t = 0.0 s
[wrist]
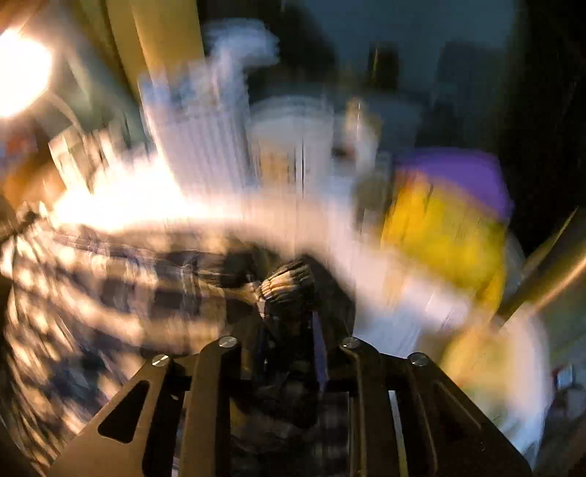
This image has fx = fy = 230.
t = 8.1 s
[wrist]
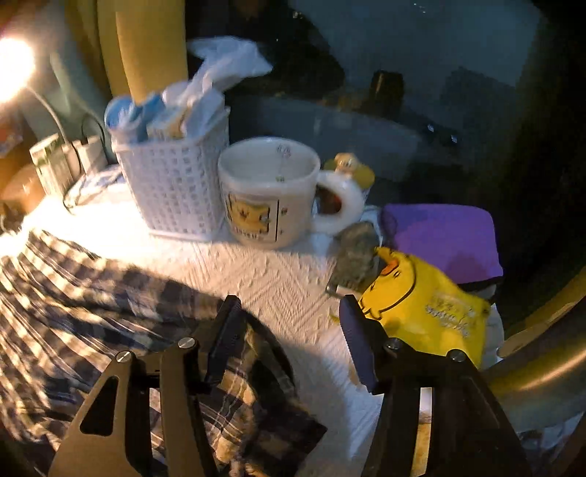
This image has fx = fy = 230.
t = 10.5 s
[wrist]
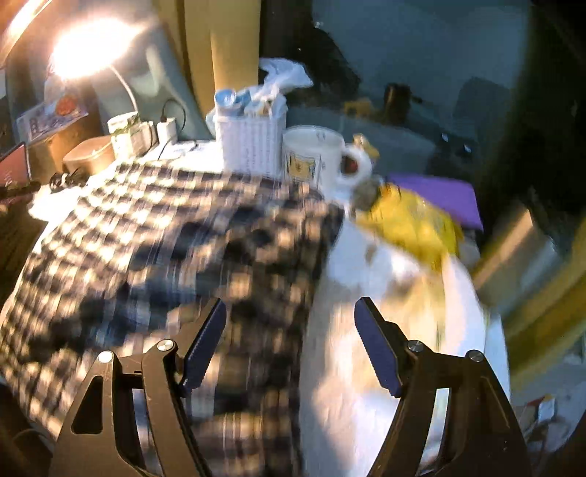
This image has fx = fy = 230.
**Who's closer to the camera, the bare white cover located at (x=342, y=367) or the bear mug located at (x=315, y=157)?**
the bare white cover

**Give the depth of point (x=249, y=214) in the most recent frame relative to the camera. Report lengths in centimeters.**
25.3 cm

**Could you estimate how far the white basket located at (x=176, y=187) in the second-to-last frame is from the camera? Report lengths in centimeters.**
18.1 cm

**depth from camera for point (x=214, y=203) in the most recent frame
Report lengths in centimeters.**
27.3 cm

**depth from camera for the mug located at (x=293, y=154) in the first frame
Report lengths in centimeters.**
20.2 cm

